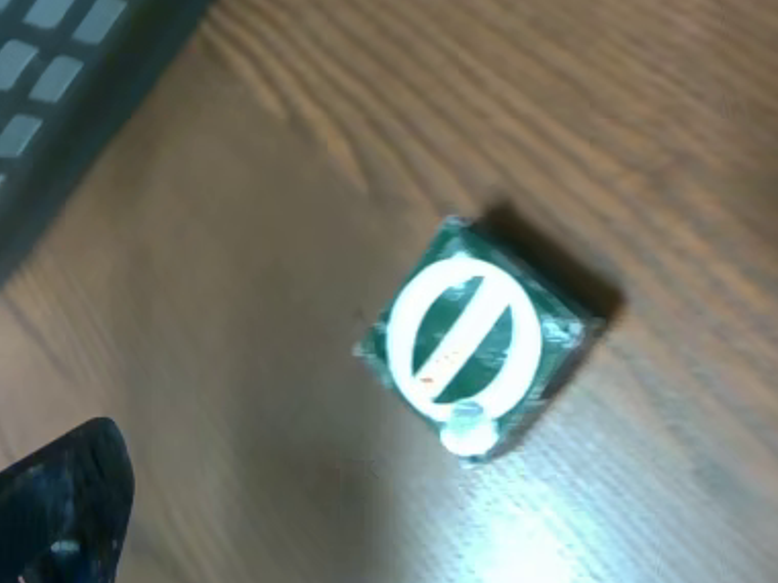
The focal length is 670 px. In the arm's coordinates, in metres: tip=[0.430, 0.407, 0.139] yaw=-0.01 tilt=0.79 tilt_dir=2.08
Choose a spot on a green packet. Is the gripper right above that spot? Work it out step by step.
Green packet: at (480, 334)
Where the gripper would land: (643, 418)
Error right in the image ~ -0.046 m
Error up in the image ~ 0.028 m
Image right, in the arm's axes = (cos(yaw), sin(yaw)) = (cos(-0.01), sin(-0.01)) = (1.000, -0.010)
Image up, in the arm's axes = (-sin(yaw), cos(yaw)) = (0.010, 1.000)
Move = error right * image right + error up * image up = -0.046 * (1.000, -0.010) + 0.028 * (0.010, 1.000) = (-0.046, 0.028) m
New position = tip + move = (0.430, 0.407) + (-0.046, 0.028) = (0.384, 0.435) m
Length of the move = sqrt((-0.046)**2 + 0.028**2) = 0.054 m
Lined up (within 0.02 m)? 0.054 >= 0.02, so no
